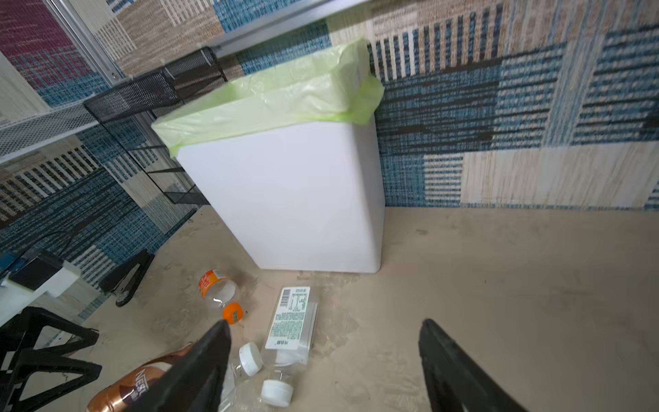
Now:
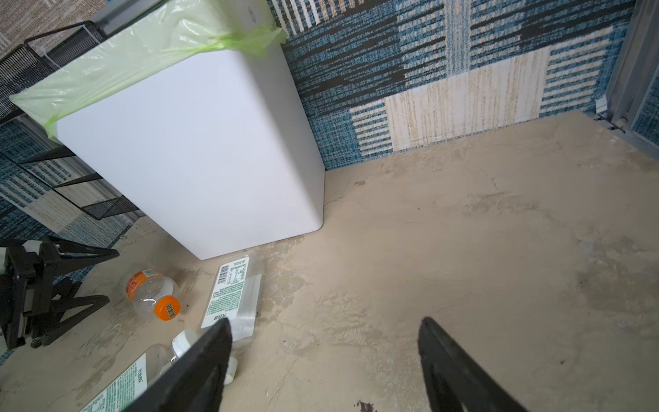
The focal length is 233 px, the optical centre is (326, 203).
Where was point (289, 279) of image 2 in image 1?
[343, 318]
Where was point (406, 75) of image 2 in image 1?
[494, 137]
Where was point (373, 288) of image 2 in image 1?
hidden
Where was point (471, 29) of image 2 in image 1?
[583, 107]
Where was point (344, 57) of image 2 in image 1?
[431, 109]
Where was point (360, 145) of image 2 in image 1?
[426, 190]
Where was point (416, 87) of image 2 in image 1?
[502, 149]
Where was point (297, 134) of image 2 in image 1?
[373, 180]
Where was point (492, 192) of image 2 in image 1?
[574, 288]
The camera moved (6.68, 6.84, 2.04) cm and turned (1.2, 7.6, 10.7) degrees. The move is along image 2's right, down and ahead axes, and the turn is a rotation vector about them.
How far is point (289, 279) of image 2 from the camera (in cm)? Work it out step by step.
In image 1: (343, 318)
Lens distortion: small, but non-square pixels can throw off triangulation
Depth ≈ 35.2 cm
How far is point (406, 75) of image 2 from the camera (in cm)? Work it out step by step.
In image 1: (494, 137)
Lens distortion: small, but non-square pixels can throw off triangulation
Depth ≈ 41.4 cm
